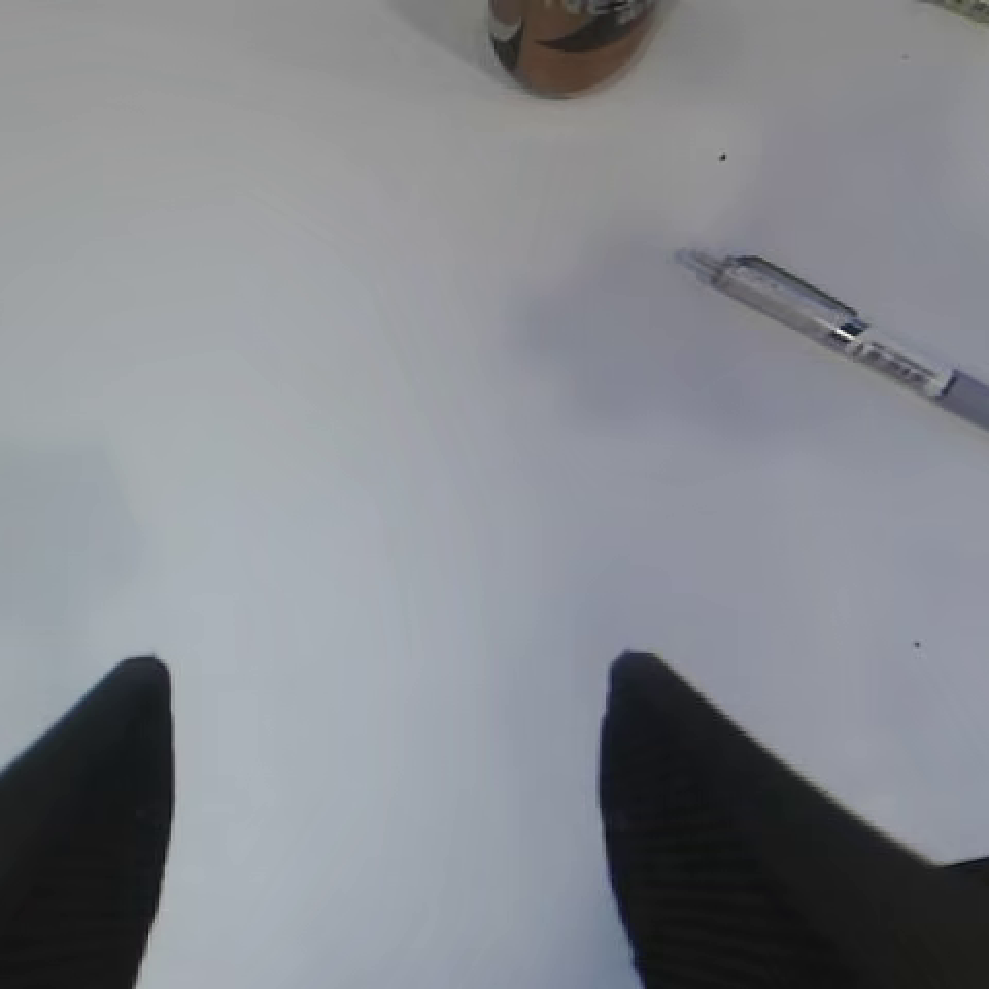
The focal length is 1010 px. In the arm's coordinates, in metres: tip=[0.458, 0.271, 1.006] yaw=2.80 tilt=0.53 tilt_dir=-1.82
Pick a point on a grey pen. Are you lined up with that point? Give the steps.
Grey pen: pixel (759, 283)
Spot straight below the gripper: (412, 658)
Gap right in the image ~ 0.119 m
Gap up in the image ~ 0.128 m
Image right, in the arm's axes = (cos(yaw), sin(yaw)) = (cos(2.80), sin(2.80)) = (-0.942, 0.335)
Image up, in the arm's axes = (-sin(yaw), cos(yaw)) = (-0.335, -0.942)
Move = gap right * image right + gap up * image up = 0.119 * (-0.942, 0.335) + 0.128 * (-0.335, -0.942) = (-0.155, -0.081) m
Target = tip + move = (0.458, 0.271) + (-0.155, -0.081) = (0.303, 0.190) m
Distance to move = sqrt((-0.155)**2 + (-0.081)**2) = 0.175 m
Lined up (within 0.02 m)? 0.175 >= 0.02, so no
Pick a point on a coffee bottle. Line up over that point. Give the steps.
Coffee bottle: pixel (561, 46)
Spot straight below the gripper: (412, 658)
Gap right in the image ~ 0.049 m
Gap up in the image ~ 0.200 m
Image right, in the arm's axes = (cos(yaw), sin(yaw)) = (cos(2.80), sin(2.80)) = (-0.942, 0.335)
Image up, in the arm's axes = (-sin(yaw), cos(yaw)) = (-0.335, -0.942)
Move = gap right * image right + gap up * image up = 0.049 * (-0.942, 0.335) + 0.200 * (-0.335, -0.942) = (-0.113, -0.172) m
Target = tip + move = (0.458, 0.271) + (-0.113, -0.172) = (0.345, 0.099) m
Distance to move = sqrt((-0.113)**2 + (-0.172)**2) = 0.206 m
Lined up to begin with (within 0.02 m)? 0.206 >= 0.02, so no
